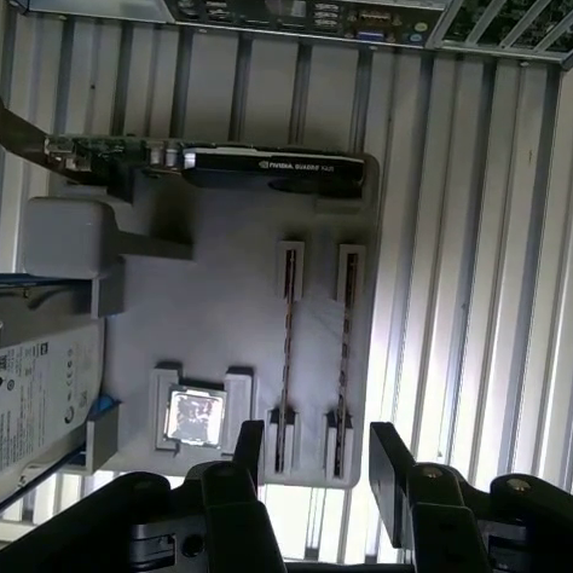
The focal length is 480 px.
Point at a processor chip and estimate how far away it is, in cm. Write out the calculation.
Pixel: (196, 410)
Endpoints: (192, 444), (198, 390)
Size in the image = √((198 − 192)² + (444 − 390)²) = 54 px
Actual size ≈ 3.4 cm
Distance from the camera = focal length × actual size ÷ size in the image = 480 × 3.4 ÷ 54 = 30.2 cm
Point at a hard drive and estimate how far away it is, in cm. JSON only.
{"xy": [3, 360], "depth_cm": 21.0}
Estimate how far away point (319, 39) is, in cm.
29.4
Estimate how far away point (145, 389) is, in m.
0.309
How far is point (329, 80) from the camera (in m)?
0.303
